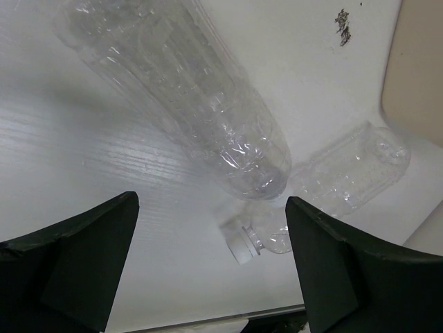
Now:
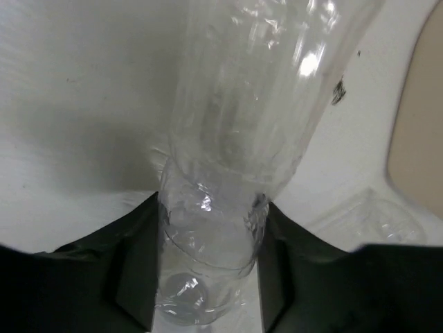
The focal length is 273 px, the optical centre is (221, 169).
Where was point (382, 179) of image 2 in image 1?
[377, 112]
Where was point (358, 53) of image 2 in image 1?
[360, 4]
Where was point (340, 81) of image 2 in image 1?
[347, 27]
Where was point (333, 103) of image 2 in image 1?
[341, 45]
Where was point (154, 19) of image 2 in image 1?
out of view
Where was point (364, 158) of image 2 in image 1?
[363, 93]
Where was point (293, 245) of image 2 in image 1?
on the gripper
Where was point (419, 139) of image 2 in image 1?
[405, 72]
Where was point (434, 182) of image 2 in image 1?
[417, 105]
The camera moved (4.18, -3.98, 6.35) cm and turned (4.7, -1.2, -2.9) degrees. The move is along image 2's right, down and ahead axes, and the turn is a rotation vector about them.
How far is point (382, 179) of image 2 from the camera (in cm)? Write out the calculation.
In image 1: (377, 112)
Lens distortion: small
Without the rotation = (377, 112) rotated by (-4.7, 1.2, 2.9) degrees = (385, 143)
Disparity in y = 143 − 179 = -36 px
Pixels from centre = 143 − 169 = -26 px
Depth = (focal length × move down − pixels from centre × move ahead) ÷ disparity = (273 × (-3.98) − (-26) × 6.35) ÷ (-36) = (-1086.54 − (-165.1)) ÷ (-36) = -921.44 ÷ (-36) = 25.6 cm
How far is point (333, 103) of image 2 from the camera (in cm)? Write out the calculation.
In image 1: (341, 45)
Lens distortion: small
Without the rotation = (341, 45) rotated by (-4.7, 1.2, 2.9) degrees = (349, 76)
Disparity in y = 76 − 103 = -27 px
Pixels from centre = 76 − 169 = -93 px
Depth = (focal length × move down − pixels from centre × move ahead) ÷ disparity = (273 × (-3.98) − (-93) × 6.35) ÷ (-27) = (-1086.54 − (-590.55)) ÷ (-27) = -495.99 ÷ (-27) = 18.4 cm
